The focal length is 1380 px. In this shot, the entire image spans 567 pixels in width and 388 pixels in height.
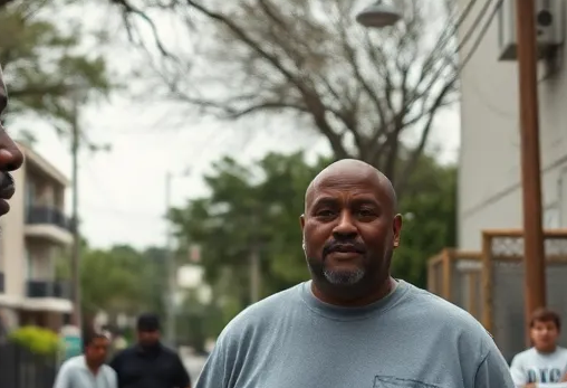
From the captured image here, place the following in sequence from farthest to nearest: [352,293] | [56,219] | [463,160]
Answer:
[56,219] > [463,160] > [352,293]

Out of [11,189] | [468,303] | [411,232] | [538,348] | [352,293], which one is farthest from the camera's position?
[411,232]

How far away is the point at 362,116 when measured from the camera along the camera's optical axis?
3225 cm

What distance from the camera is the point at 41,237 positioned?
67168 millimetres

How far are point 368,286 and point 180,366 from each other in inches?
329

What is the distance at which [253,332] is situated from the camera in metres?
3.51

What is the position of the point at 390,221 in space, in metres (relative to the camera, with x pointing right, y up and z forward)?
(0.28, -0.07, 3.56)

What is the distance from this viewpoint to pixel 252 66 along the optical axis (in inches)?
1153

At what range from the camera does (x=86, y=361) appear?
1121 cm

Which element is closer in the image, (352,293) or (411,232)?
(352,293)

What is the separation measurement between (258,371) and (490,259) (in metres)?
7.82

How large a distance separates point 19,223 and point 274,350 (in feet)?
203

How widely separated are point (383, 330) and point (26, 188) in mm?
63429

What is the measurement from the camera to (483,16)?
20631mm

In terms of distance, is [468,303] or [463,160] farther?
[463,160]

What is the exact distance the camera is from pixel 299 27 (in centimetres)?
1937

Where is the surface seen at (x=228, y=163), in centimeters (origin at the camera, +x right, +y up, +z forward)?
(-299, 161, 7493)

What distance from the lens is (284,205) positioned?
71527 millimetres

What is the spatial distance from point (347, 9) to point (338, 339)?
2607 cm

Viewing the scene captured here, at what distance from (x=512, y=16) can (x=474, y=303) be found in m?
4.64

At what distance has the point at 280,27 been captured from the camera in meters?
18.1

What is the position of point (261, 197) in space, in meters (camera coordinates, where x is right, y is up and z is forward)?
(-1.15, -0.19, 73.39)
